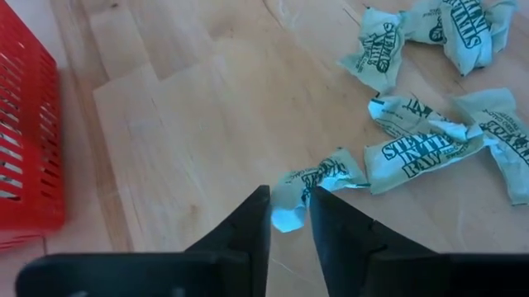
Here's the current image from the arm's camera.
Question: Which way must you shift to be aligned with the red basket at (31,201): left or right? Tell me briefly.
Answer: The red basket at (31,201) lies to the gripper's left.

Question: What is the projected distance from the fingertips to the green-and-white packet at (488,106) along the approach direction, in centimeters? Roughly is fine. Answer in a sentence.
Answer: Projected onto the approach axis, the distance from the fingertips to the green-and-white packet at (488,106) comes to 3cm.

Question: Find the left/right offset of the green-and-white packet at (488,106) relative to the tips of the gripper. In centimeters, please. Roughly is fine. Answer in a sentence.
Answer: Lining my fingers up with the green-and-white packet at (488,106) takes a sideways move of 10cm right.

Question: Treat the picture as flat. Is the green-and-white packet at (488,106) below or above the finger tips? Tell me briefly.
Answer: In the picture, the green-and-white packet at (488,106) is above the finger tips.

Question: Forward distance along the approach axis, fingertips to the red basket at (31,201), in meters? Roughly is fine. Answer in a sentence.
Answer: The forward distance from the fingertips along the tool axis to the red basket at (31,201) is 0.01m.

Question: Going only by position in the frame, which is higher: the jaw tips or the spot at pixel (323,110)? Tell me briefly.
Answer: In the frame, the spot at pixel (323,110) appears higher than the jaw tips.

